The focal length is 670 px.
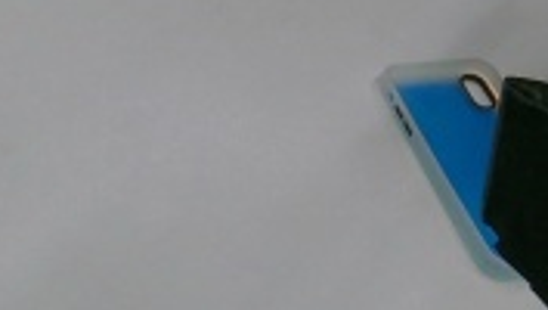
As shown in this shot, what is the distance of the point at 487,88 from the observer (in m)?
0.434

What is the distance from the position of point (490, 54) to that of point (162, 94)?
0.224 metres

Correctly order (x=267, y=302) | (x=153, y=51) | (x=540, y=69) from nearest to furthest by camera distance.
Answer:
(x=267, y=302) → (x=153, y=51) → (x=540, y=69)

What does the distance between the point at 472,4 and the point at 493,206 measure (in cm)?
42.6

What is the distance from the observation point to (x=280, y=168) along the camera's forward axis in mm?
360

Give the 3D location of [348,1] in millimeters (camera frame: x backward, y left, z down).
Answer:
(-480, -51, -109)

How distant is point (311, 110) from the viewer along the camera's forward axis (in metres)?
0.395

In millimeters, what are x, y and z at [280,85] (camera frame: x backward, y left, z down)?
(-405, -3, -42)

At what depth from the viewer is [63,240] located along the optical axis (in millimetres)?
304

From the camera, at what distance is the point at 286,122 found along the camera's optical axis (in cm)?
38.4

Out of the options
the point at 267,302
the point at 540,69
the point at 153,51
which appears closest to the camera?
the point at 267,302

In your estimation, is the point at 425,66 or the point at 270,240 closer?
the point at 270,240

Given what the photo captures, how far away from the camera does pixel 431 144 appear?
39.0 cm

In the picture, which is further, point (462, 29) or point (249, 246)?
point (462, 29)

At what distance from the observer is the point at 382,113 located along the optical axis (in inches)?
15.89

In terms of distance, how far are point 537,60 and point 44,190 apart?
0.331 m

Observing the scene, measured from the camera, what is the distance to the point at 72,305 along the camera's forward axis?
28.4 centimetres

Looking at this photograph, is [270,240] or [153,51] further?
[153,51]

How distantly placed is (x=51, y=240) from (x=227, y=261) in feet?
0.269

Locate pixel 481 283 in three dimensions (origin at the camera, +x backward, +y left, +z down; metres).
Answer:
(-0.333, -0.096, 0.060)

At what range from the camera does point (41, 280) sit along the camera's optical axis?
0.288 metres

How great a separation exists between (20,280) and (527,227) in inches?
9.49

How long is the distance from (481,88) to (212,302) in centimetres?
23.2
